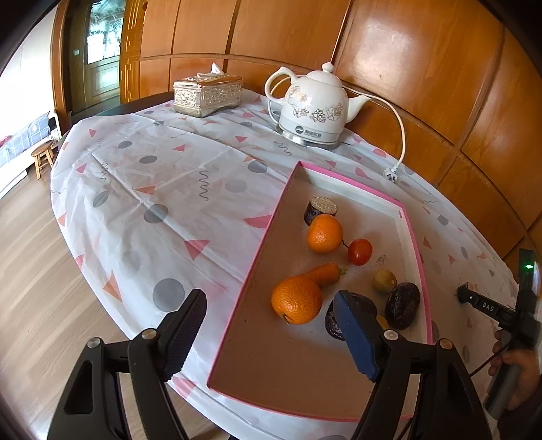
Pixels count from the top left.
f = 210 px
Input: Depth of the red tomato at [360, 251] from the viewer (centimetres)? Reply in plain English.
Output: Around 20.5 cm.
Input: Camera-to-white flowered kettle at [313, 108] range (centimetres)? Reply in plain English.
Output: 35.5 cm from the camera.
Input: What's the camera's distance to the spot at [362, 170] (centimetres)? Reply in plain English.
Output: Roughly 35.4 cm.
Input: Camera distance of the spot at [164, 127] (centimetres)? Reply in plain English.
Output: Roughly 37.9 cm from the viewpoint.
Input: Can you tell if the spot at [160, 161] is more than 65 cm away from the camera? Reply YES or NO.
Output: NO
